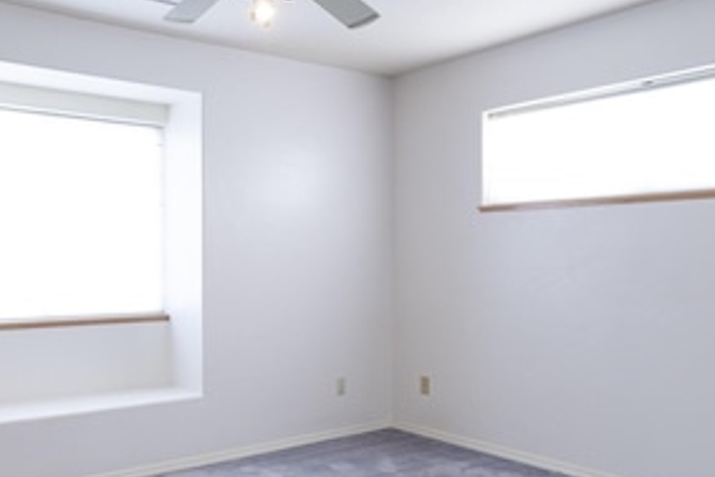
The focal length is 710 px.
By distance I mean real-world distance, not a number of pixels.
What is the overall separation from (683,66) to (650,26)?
0.28 meters

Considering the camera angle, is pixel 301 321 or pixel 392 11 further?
pixel 301 321

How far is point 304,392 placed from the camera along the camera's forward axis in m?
4.63

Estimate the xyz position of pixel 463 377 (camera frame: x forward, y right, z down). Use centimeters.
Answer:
(471, 64, 89)

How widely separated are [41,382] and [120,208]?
1165 mm

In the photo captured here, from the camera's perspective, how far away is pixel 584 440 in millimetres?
4113

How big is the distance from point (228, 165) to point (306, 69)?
2.92 ft

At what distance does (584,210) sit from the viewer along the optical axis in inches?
165

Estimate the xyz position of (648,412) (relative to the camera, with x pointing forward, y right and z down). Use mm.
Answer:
(3880, 1426, 889)

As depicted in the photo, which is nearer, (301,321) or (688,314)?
(688,314)

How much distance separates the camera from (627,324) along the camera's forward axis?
3982mm

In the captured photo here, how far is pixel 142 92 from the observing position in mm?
4096

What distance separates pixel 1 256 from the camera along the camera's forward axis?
12.4 ft

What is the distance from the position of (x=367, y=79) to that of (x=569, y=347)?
2200 mm

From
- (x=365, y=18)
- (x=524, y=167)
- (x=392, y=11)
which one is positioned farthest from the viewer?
(x=524, y=167)

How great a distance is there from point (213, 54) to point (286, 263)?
1376 mm

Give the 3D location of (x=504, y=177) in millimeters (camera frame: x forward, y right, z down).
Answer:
(4619, 859, -364)

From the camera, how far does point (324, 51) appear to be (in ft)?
14.6

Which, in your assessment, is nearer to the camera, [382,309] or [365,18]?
[365,18]

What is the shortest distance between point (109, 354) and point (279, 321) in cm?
108

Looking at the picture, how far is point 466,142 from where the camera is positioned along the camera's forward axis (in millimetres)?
4710

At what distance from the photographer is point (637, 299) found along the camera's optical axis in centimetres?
394

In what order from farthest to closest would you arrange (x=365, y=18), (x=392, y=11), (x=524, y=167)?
(x=524, y=167) → (x=392, y=11) → (x=365, y=18)
